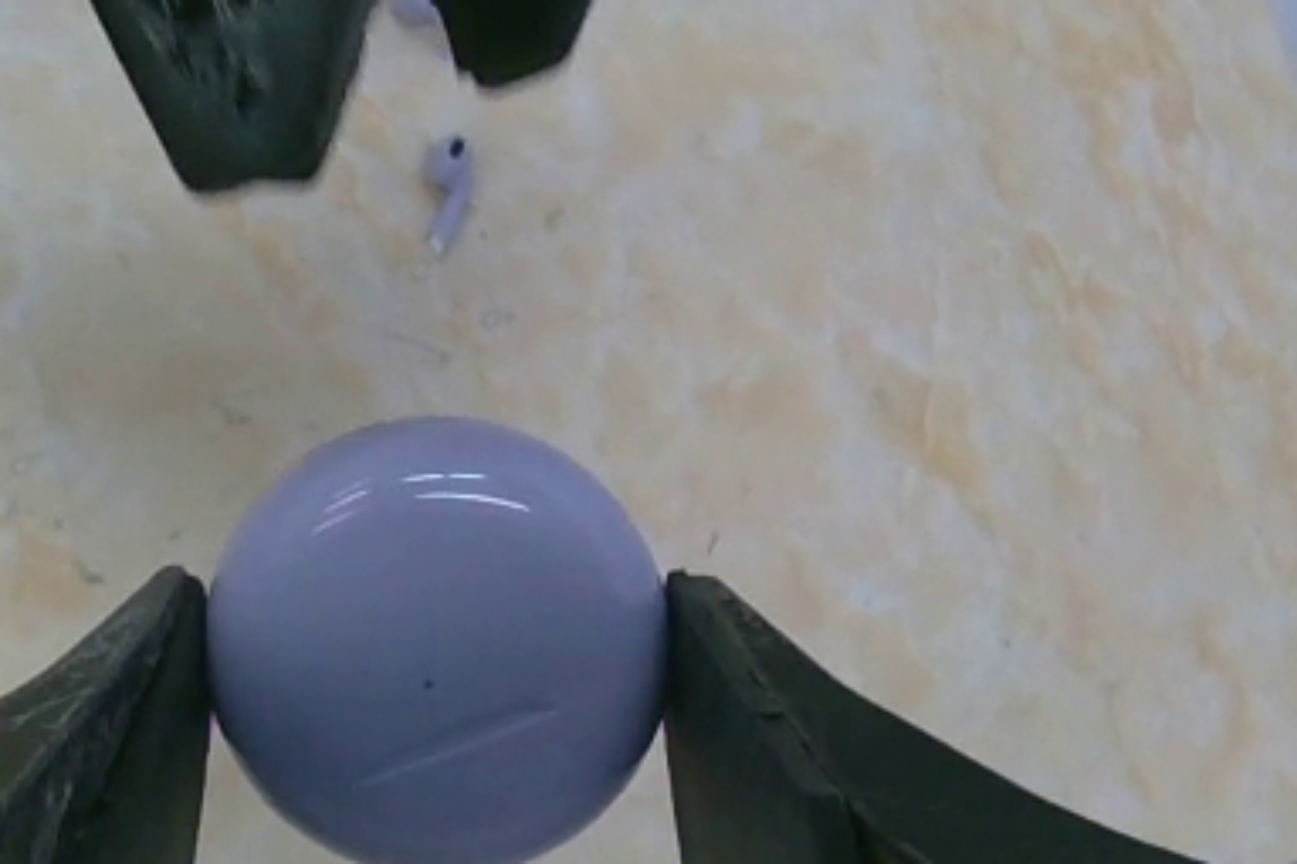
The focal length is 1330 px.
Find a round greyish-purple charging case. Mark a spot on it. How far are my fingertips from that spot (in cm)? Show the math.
Where the fingertips would meet: pixel (457, 605), depth ≈ 14.9 cm
Round greyish-purple charging case: pixel (435, 625), depth ≈ 12.8 cm
Ahead = object depth − fingertip depth = 12.8 − 14.9 = -2.1 cm
Right of the fingertips ≈ -0.2 cm
Down from the fingertips ≈ -0.1 cm
Total distance = √(ahead² + right² + down²) = √((-2.1)² + (-0.2)² + (-0.1)²) = 2.1 cm
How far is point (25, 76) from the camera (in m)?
0.340
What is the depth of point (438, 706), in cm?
13.0
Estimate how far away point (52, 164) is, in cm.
33.7
